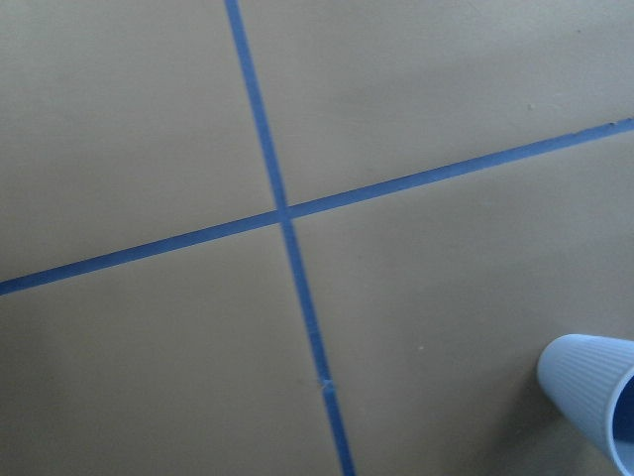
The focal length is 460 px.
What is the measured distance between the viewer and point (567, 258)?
1.178ft

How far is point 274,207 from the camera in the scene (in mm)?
357

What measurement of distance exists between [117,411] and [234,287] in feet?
0.426

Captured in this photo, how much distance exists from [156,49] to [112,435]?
0.984 feet

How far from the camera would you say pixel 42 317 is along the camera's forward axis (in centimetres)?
35.3

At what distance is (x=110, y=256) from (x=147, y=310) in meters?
0.051

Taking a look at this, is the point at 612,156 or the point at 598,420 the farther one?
the point at 612,156

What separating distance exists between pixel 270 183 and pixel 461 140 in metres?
0.152

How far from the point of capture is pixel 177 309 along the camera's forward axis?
1.163ft

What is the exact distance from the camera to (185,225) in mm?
356

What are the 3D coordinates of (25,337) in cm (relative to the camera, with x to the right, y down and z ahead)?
(-22.4, 7.4, 35.3)

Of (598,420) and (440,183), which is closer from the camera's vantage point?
(598,420)

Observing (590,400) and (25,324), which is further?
(25,324)

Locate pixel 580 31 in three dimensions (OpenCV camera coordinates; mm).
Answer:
(208, -166, 363)

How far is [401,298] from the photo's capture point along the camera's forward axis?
357 millimetres

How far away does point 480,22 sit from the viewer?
0.362 m

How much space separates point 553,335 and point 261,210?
0.810ft

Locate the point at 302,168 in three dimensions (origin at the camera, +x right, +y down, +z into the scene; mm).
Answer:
(-12, -56, 358)

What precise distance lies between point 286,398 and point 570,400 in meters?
0.197

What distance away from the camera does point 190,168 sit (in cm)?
35.7

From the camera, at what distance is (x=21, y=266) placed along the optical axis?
354mm
